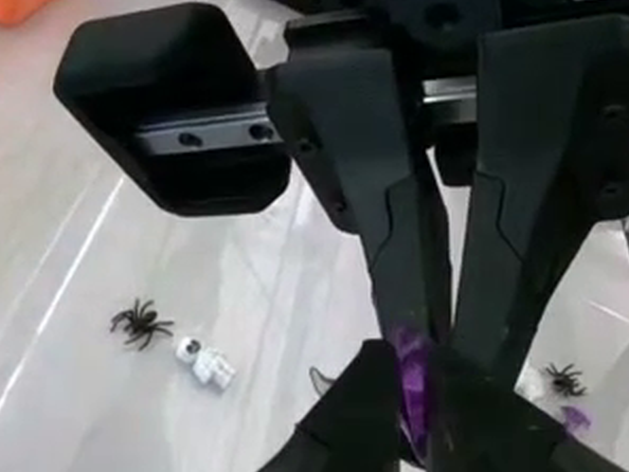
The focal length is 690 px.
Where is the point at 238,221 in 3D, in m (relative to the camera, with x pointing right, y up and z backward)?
(-0.050, 0.010, -0.463)

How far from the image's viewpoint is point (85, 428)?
334mm

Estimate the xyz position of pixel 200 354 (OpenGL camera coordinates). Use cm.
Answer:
(-6.2, -6.5, -37.7)

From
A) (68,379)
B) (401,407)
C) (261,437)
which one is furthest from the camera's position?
(261,437)

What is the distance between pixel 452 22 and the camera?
0.474 feet

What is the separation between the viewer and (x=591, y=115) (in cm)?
12.7

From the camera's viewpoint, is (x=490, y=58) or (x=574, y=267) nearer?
(x=490, y=58)

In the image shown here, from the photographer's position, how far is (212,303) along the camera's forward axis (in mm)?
412

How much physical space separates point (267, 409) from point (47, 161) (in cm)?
20.4

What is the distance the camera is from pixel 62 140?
0.447m

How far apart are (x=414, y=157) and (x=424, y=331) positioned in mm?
37

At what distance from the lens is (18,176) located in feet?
1.359

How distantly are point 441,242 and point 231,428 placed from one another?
253 millimetres

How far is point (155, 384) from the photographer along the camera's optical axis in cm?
36.5

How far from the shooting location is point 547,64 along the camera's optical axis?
0.399ft

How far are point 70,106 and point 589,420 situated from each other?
0.434 meters

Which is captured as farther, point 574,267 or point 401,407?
point 574,267

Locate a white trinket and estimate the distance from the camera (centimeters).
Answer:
(208, 369), 37.3 centimeters
